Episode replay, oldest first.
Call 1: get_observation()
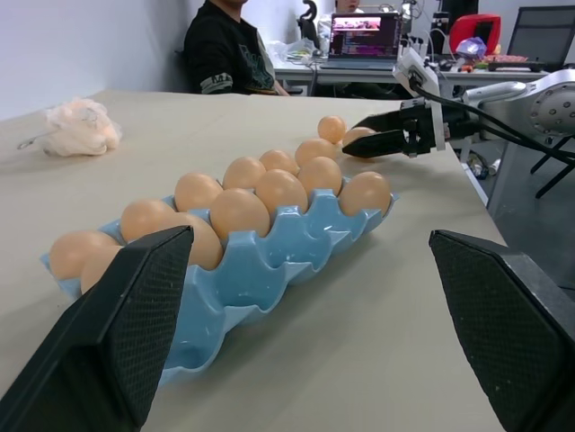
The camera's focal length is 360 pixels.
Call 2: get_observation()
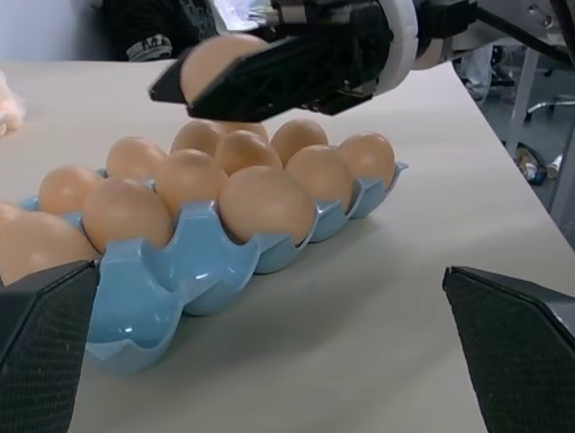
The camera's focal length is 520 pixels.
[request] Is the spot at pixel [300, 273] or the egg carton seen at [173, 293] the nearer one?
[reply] the egg carton seen at [173, 293]
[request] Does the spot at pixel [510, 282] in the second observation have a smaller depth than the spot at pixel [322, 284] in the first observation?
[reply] yep
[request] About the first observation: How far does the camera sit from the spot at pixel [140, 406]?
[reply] about 69 millimetres
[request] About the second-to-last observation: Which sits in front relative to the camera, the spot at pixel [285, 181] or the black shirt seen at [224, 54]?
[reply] the spot at pixel [285, 181]
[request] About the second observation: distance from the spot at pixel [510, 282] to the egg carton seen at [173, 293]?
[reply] about 139 millimetres
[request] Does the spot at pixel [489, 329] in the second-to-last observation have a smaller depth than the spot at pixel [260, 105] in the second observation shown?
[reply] yep
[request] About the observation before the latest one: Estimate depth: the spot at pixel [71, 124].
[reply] about 440 millimetres
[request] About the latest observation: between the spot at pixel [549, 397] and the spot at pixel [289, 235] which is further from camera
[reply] the spot at pixel [289, 235]
